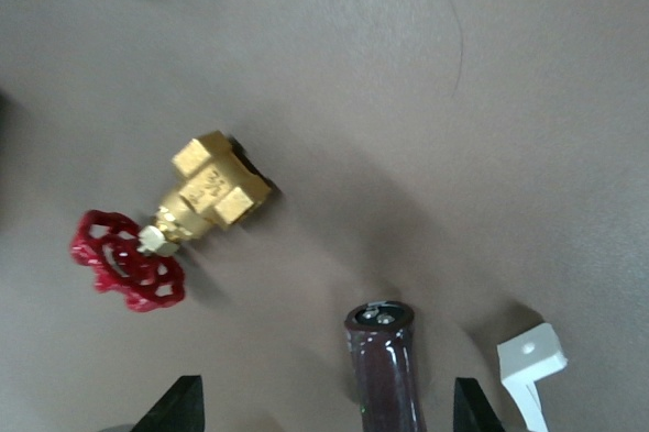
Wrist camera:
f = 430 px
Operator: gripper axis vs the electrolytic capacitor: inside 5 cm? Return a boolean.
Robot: True
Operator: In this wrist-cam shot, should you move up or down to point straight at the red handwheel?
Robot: Up
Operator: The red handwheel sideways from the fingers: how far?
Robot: 8.0 cm left
